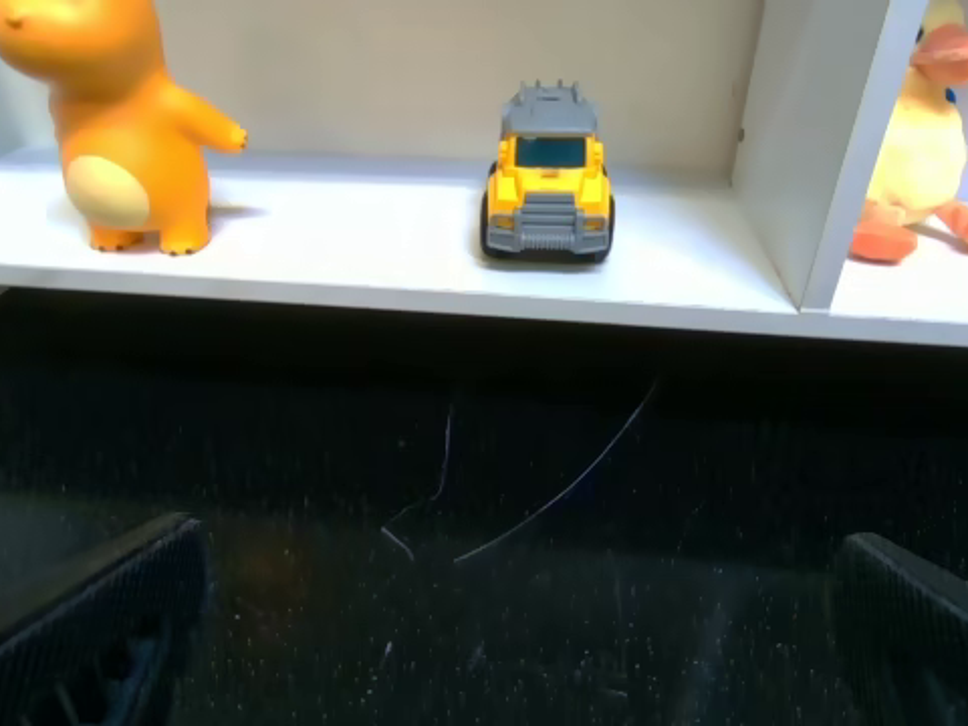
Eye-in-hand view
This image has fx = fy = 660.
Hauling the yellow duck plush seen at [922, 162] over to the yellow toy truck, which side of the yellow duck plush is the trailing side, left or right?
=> right
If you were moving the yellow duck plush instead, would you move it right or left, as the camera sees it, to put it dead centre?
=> left
